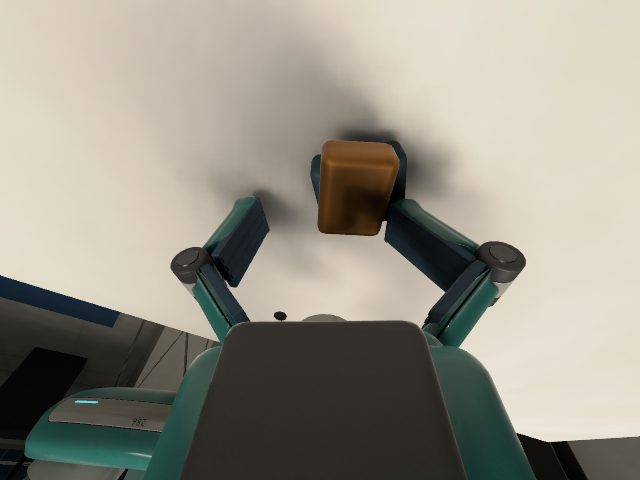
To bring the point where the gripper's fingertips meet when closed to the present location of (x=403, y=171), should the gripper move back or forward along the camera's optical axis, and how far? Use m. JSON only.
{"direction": "back", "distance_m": 0.028}

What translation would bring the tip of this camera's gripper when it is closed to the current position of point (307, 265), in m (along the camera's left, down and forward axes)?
(0.017, 0.038, 0.050)

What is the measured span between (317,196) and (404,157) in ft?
0.143

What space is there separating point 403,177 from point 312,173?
1.66 inches

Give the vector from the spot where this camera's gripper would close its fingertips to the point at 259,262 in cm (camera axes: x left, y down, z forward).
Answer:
(5.5, 3.5, 4.9)

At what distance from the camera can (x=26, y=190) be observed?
0.143 m

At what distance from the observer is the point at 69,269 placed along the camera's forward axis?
0.646 ft

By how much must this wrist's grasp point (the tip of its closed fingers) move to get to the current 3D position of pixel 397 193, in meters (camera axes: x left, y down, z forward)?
(-0.031, -0.005, -0.020)

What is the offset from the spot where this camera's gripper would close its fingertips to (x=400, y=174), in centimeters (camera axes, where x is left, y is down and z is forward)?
(-3.0, -1.2, -2.7)

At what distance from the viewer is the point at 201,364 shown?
2.14 inches

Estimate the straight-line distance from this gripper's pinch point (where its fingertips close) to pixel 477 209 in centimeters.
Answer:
9.0

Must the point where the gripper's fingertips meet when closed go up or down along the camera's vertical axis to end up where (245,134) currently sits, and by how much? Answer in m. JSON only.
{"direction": "up", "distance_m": 0.034}

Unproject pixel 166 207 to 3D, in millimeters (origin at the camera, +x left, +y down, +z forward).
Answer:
(97, -21, 149)

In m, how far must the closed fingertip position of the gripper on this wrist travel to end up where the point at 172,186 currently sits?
0.095

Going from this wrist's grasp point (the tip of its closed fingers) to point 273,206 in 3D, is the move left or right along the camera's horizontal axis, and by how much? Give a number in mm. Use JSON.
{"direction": "left", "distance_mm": 36}

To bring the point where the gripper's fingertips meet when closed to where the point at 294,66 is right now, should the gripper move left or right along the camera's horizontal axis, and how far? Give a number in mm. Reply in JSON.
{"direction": "left", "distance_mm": 18}

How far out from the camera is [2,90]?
0.347 feet

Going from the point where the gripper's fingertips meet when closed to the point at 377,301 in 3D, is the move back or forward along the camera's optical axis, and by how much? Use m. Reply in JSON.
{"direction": "forward", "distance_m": 0.084}

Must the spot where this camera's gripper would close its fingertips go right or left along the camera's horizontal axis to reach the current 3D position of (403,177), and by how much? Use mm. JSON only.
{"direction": "right", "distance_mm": 32}

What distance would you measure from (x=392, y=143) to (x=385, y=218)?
1.46 inches
